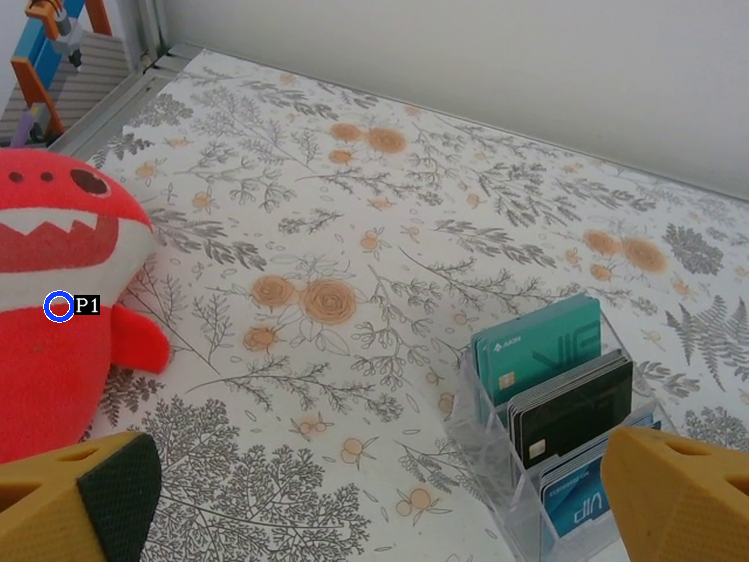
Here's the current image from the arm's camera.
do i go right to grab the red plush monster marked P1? No
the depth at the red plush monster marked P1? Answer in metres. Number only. 0.228
